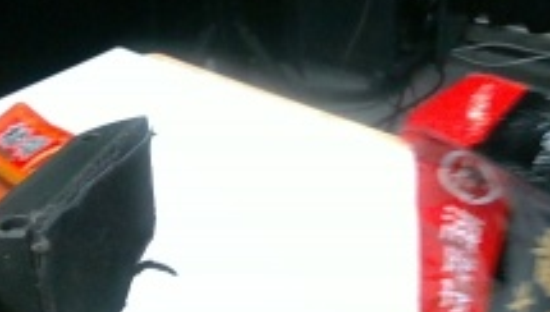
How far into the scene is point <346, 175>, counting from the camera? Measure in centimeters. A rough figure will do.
50 cm.
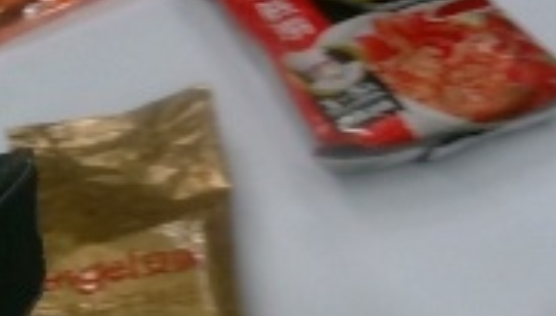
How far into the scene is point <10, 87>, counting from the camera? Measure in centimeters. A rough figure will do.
34 cm.
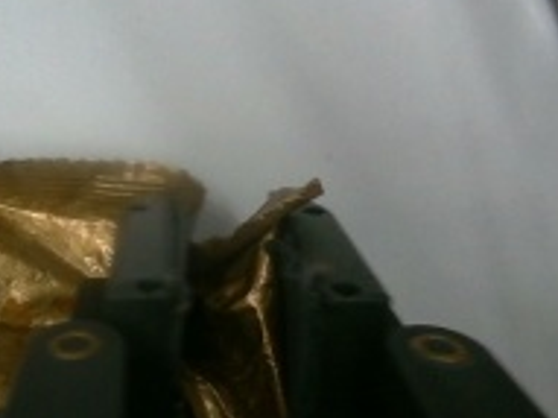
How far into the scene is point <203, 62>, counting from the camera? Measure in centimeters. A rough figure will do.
12 cm.
